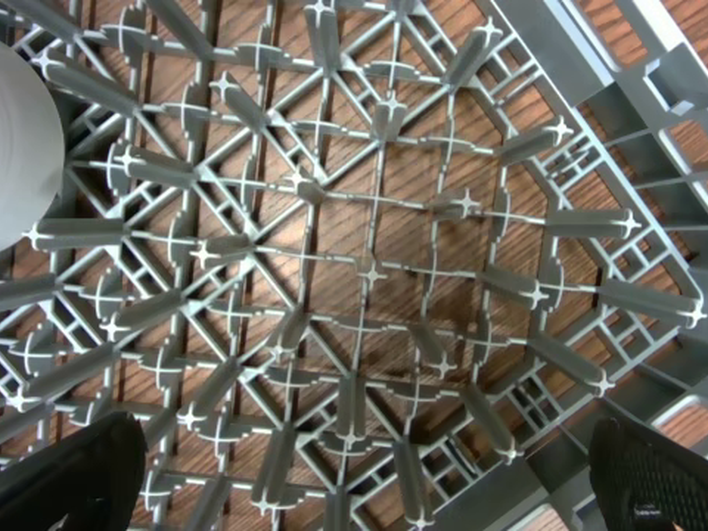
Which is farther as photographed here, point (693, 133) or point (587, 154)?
point (587, 154)

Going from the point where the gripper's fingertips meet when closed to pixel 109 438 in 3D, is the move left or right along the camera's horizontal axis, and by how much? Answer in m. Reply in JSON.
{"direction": "left", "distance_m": 0.045}

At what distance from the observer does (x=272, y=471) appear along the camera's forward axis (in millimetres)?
249

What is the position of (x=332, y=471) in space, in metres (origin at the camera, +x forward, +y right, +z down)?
(0.306, -0.014, 0.132)

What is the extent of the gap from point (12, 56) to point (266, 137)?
12.9 cm

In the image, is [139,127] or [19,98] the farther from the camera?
[139,127]

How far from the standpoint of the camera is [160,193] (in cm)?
28.8

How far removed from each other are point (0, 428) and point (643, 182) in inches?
14.80

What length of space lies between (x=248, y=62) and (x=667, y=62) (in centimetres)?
21.3

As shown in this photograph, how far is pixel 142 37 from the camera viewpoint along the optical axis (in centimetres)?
26.4

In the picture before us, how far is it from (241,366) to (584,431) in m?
0.209

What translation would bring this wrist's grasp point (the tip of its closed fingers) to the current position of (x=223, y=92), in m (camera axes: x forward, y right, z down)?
(0.116, -0.060, -0.111)

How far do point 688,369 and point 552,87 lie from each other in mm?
177

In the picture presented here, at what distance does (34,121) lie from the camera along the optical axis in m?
0.235

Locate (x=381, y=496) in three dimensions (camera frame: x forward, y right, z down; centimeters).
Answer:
(31.0, 1.8, 15.0)

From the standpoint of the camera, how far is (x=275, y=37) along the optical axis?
283 mm

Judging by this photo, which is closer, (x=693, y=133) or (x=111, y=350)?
(x=693, y=133)

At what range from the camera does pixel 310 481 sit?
306mm

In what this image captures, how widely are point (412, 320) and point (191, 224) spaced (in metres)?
0.146

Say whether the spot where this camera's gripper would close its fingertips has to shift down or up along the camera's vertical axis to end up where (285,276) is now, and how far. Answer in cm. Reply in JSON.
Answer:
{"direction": "up", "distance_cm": 2.8}

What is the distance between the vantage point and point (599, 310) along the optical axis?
0.288 meters

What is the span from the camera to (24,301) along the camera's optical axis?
0.266 m

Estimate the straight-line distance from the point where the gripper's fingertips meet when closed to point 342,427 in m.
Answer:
0.164

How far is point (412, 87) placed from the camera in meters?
0.281

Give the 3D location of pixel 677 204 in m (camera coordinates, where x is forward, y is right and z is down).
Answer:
(0.259, 0.180, -0.034)
